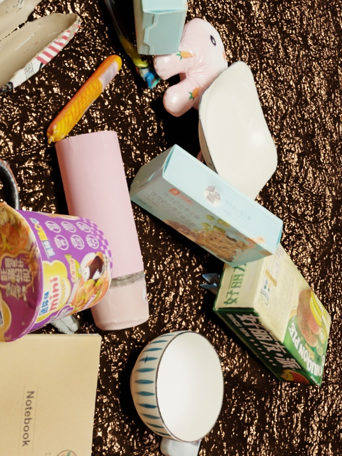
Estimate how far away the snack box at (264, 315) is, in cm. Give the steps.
Edge pixels: (237, 266), (319, 385)
Physical size parallel to the image plane ~ 19.9 cm
Size in the image = sqrt((319 - 237)**2 + (385 - 266)**2) = 145 px
Focal length ~ 590 px
Depth = focal length * physical size / size in the image = 590 * 19.9 / 145 = 81.0 cm
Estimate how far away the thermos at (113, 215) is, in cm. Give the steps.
Edge pixels: (85, 133), (125, 328)
Physical size parallel to the image plane ~ 20.8 cm
Size in the image = sqrt((125 - 85)**2 + (328 - 133)**2) = 199 px
Depth = focal length * physical size / size in the image = 590 * 20.8 / 199 = 61.7 cm
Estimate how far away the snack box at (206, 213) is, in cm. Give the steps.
Edge pixels: (142, 166), (273, 253)
Physical size parallel to the image plane ~ 18.6 cm
Size in the image = sqrt((273 - 142)**2 + (253 - 166)**2) = 157 px
Depth = focal length * physical size / size in the image = 590 * 18.6 / 157 = 69.9 cm
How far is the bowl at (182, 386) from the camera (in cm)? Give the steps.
Edge pixels: (180, 330), (180, 441)
Physical size parallel to the image plane ~ 12.2 cm
Size in the image = 441 - 330 = 111 px
Depth = focal length * physical size / size in the image = 590 * 12.2 / 111 = 64.8 cm
